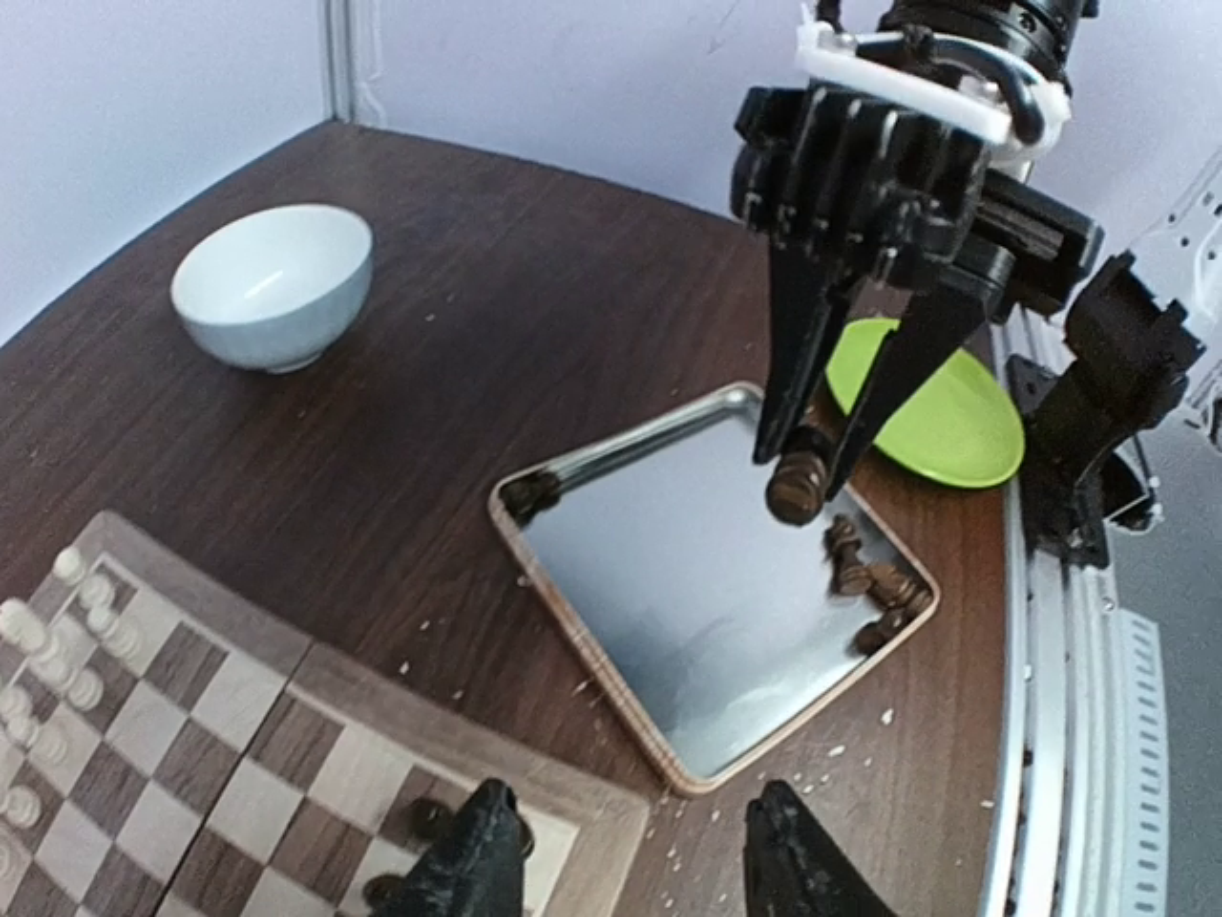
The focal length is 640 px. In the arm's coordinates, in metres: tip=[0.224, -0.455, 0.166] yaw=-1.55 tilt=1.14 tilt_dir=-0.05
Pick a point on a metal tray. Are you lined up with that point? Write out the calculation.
Metal tray: at (694, 602)
Spot straight below the gripper: (580, 878)
Offset right in the picture ≈ 0.049 m
Offset up in the picture ≈ 0.126 m
Picture right, in the arm's axes = (cos(yaw), sin(yaw)) = (cos(-1.55), sin(-1.55)) = (0.021, -1.000)
Picture up, in the arm's axes = (-sin(yaw), cos(yaw)) = (1.000, 0.021)
Move = offset right × picture right + offset up × picture up = 0.049 × (0.021, -1.000) + 0.126 × (1.000, 0.021) = (0.127, -0.046) m
Target = tip + move = (0.224, -0.455) + (0.127, -0.046) = (0.351, -0.501) m
Length of the move = √(0.127² + (-0.046)²) = 0.135 m
Lined up (within 0.02 m)? 0.135 ≥ 0.02, so no
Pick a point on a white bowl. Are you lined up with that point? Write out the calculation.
White bowl: at (264, 295)
Spot straight below the gripper: (580, 878)
Offset right in the picture ≈ -0.217 m
Offset up in the picture ≈ 0.290 m
Picture right, in the arm's axes = (cos(yaw), sin(yaw)) = (cos(-1.55), sin(-1.55)) = (0.021, -1.000)
Picture up, in the arm's axes = (-sin(yaw), cos(yaw)) = (1.000, 0.021)
Move = offset right × picture right + offset up × picture up = -0.217 × (0.021, -1.000) + 0.290 × (1.000, 0.021) = (0.285, 0.223) m
Target = tip + move = (0.224, -0.455) + (0.285, 0.223) = (0.509, -0.232) m
Length of the move = √(0.285² + 0.223²) = 0.362 m
Lined up (within 0.02 m)? 0.362 ≥ 0.02, so no
